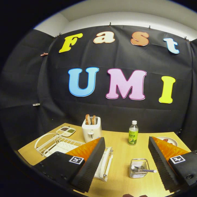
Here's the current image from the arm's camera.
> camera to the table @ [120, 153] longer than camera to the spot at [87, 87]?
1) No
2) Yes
1
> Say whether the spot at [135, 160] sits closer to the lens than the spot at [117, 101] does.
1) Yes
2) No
1
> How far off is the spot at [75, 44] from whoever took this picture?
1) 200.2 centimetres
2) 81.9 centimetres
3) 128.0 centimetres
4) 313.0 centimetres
2
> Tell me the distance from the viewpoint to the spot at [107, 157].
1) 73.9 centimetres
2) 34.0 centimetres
2
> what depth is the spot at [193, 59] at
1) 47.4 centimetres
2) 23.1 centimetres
1
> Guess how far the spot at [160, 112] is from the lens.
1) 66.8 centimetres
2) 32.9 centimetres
1
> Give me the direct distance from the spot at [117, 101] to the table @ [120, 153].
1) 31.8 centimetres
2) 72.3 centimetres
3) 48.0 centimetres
3
